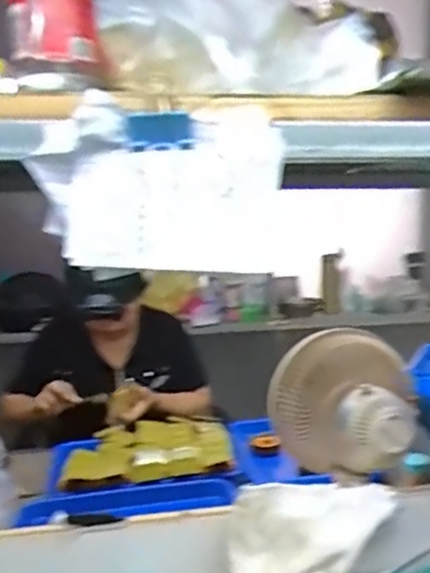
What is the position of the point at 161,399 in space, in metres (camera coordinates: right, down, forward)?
(-0.124, 0.266, 1.419)

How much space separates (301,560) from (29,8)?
57.0 centimetres

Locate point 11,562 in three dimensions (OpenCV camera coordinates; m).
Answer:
(-0.242, 0.329, 0.720)

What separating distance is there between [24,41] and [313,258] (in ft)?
6.812

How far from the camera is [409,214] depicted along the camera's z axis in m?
2.570

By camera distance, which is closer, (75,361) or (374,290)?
(75,361)

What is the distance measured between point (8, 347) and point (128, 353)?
861 mm

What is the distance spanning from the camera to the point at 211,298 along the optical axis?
2167mm

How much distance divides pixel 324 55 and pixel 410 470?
0.729 metres

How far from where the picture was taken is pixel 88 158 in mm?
412

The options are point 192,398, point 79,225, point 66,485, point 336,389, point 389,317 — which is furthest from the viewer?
point 389,317

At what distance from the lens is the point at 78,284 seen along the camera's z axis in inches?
53.82

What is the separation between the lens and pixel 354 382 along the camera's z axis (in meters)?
0.858

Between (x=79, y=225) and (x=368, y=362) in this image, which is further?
(x=368, y=362)

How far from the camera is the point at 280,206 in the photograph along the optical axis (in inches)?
87.77

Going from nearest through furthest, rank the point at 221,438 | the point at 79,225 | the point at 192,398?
the point at 79,225 → the point at 221,438 → the point at 192,398

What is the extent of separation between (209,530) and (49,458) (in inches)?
19.51

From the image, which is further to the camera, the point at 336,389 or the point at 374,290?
the point at 374,290

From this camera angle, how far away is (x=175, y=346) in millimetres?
1558

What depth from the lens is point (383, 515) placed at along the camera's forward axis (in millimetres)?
668

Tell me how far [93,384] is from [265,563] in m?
0.976

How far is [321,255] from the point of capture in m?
2.483

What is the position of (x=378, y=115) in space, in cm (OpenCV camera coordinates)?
(11.7, -12.1, 44.1)
